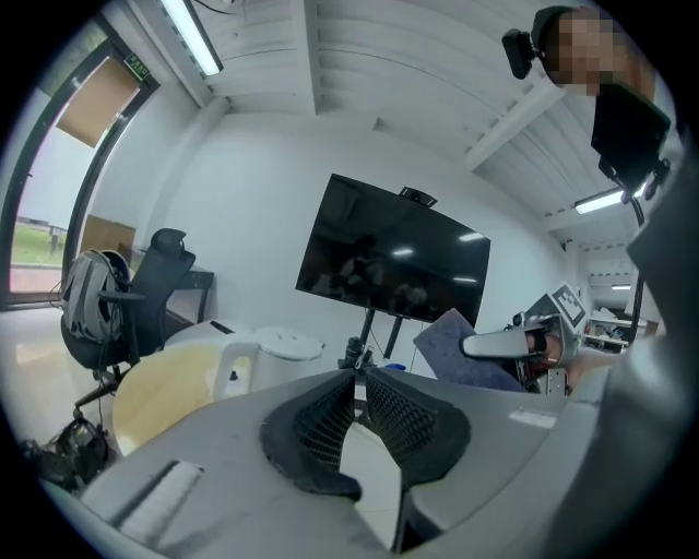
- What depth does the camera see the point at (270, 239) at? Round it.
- Its depth is about 125 cm.
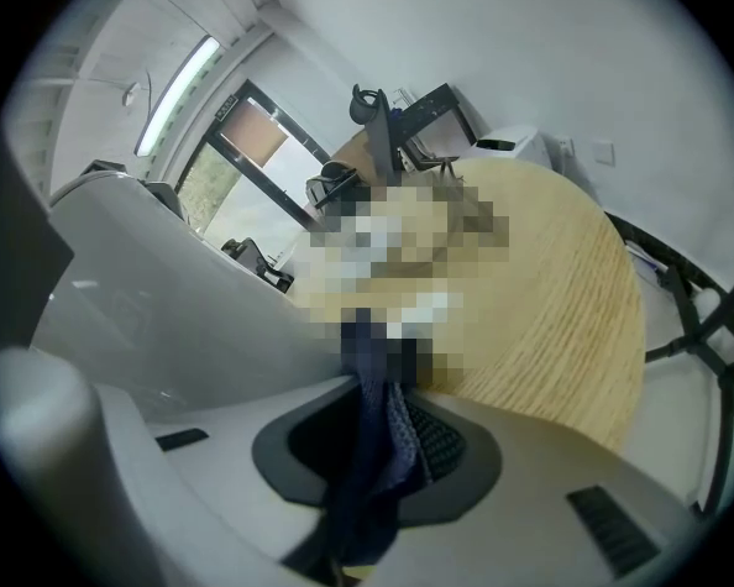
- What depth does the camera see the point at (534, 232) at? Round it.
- Its depth is about 10 cm.
